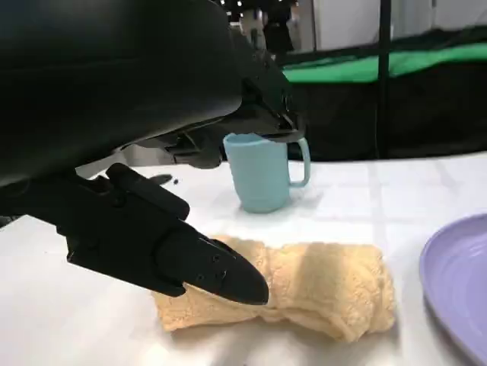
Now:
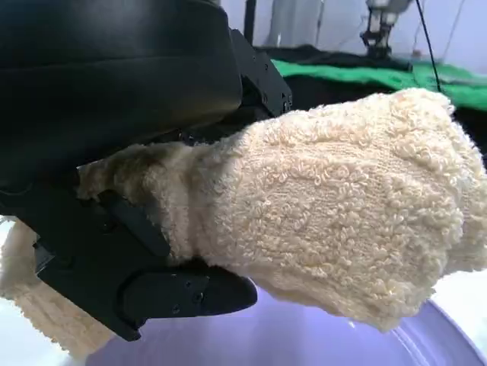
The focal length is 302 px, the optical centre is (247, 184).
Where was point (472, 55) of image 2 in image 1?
out of view
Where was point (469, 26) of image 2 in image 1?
out of view
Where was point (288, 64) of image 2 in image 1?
[428, 54]
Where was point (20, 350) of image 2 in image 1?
hidden
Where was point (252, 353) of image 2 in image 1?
out of view
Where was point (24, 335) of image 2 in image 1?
hidden
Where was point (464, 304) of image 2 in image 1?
out of view
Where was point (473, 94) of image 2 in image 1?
out of view
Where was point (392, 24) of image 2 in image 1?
out of view
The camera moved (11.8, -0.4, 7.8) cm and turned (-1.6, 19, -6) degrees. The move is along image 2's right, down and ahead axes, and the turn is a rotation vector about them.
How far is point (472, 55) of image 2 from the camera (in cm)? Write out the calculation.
Same point in image 1: out of view, so can't triangulate
Estimated depth ≈ 152.7 cm
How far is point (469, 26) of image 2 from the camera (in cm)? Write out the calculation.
Same point in image 1: out of view, so can't triangulate
Estimated depth ≈ 148.7 cm
